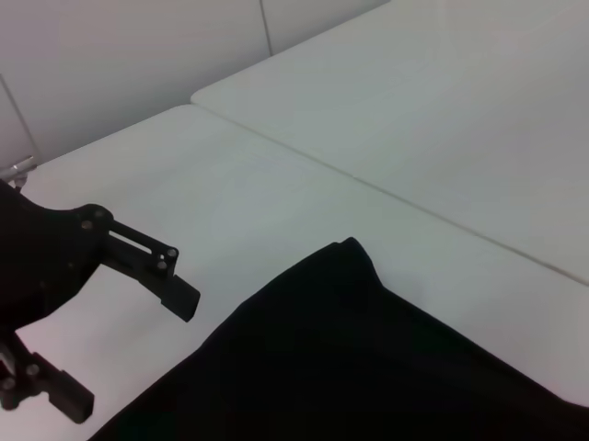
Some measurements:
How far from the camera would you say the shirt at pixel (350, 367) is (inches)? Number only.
14.8
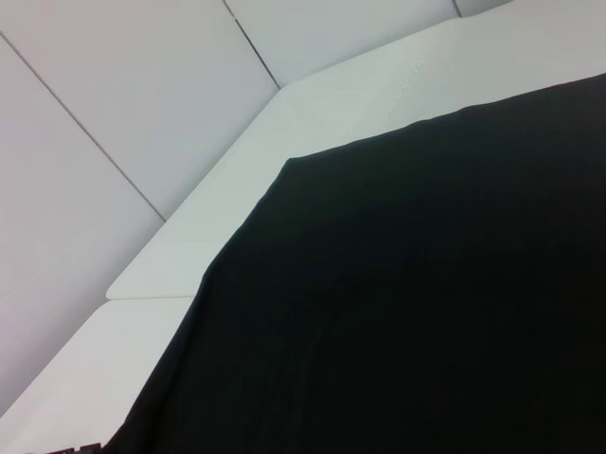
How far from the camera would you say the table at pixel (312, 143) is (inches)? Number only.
34.1
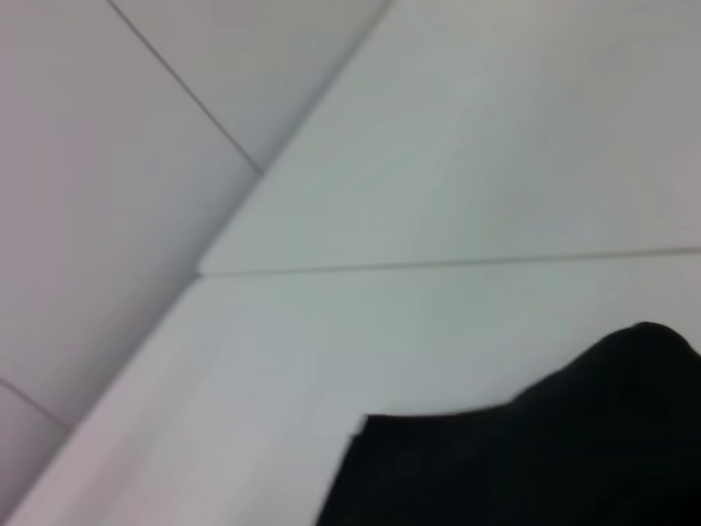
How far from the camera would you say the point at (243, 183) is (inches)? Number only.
34.7
